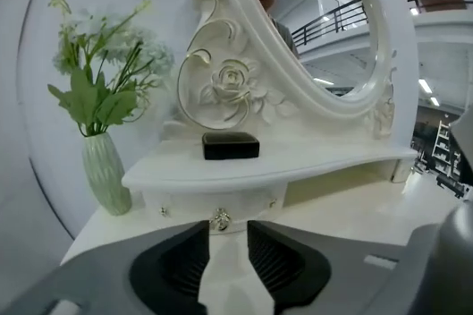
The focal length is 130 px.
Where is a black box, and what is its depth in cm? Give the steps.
Location: (230, 144)
Opposite edges: (202, 145), (259, 145)
Apparent span = 259 - 202 = 57 px
Actual span ≈ 6.4 cm
Depth = focal length * actual span / apparent span = 130 * 6.4 / 57 = 14.6 cm
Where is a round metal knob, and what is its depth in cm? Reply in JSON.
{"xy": [221, 219], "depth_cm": 14.5}
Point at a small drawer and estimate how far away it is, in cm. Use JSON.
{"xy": [201, 200], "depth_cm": 13.1}
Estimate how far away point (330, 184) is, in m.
0.26
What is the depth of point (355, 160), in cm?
16.7
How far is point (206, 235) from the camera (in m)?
0.10
